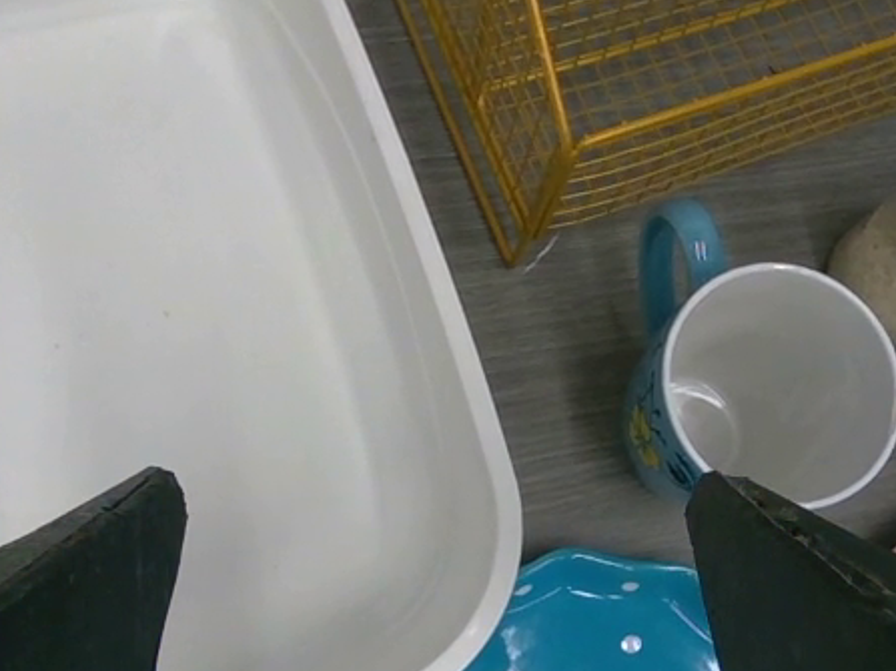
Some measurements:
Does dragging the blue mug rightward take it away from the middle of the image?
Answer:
yes
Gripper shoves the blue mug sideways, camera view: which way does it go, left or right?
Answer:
right
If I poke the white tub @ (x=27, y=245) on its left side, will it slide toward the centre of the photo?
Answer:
yes
